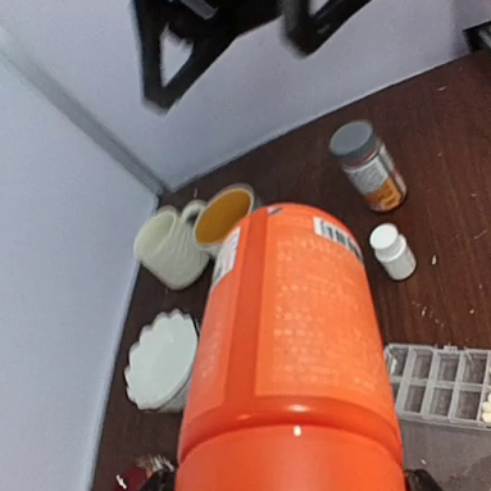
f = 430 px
If a depth image from this camera shows near things brighter, would the cap at <354, 140> appear darker than the orange bottle at <291, 477>?
Answer:
Yes
Towing the cap at <354, 140> and the orange bottle at <291, 477> away from the lens together, is the cap at <354, 140> the trailing one?
Answer:
No
If this image were a map with north pointing down, which of the orange bottle at <291, 477> or the cap at <354, 140> would lie further north?
Answer:
The orange bottle
Reading the image line by line, starting at the top like a page of text, which of the orange bottle at <291, 477> or the cap at <354, 140> comes later?
Answer:
The orange bottle
